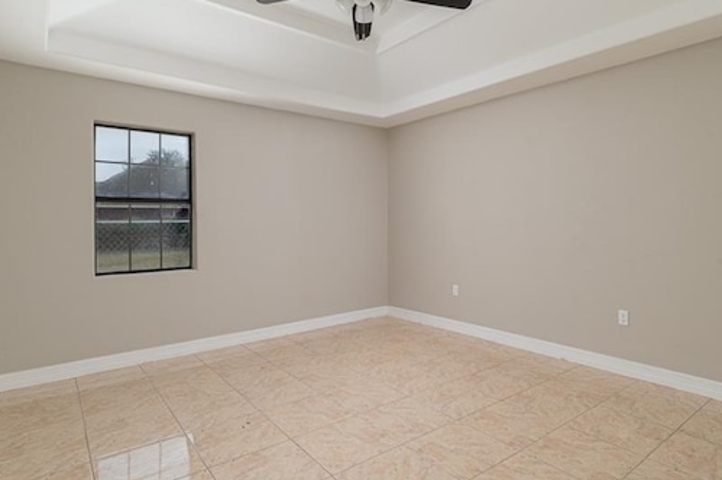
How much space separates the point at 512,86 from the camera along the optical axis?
392 centimetres

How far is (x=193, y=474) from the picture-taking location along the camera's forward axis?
7.62ft

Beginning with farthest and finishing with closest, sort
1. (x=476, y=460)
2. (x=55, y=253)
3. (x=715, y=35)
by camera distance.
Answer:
1. (x=55, y=253)
2. (x=715, y=35)
3. (x=476, y=460)

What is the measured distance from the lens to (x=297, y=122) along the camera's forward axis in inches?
195

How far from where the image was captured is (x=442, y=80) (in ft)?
14.0

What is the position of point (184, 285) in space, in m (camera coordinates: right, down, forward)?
(-1.64, 0.42, 4.31)

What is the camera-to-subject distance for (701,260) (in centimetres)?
299

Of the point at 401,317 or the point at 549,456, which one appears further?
the point at 401,317

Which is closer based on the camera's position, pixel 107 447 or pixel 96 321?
pixel 107 447

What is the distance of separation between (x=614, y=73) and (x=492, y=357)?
2.64 metres

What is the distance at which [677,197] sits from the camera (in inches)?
122

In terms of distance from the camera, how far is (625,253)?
3.42m

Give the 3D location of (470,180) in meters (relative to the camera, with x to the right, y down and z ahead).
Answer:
(1.19, -0.65, 4.66)

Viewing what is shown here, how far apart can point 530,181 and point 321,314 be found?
274cm

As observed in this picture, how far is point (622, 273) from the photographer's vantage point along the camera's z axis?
345 cm

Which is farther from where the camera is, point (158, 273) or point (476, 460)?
point (158, 273)

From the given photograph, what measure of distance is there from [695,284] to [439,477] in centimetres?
232

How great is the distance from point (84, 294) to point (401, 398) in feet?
8.91

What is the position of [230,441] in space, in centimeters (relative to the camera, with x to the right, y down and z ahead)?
(-73, 114, 265)

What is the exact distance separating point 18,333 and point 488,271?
4041mm

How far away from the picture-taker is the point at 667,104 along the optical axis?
309 centimetres

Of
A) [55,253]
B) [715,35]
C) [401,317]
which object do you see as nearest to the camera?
[715,35]

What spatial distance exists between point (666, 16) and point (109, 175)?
4490 millimetres
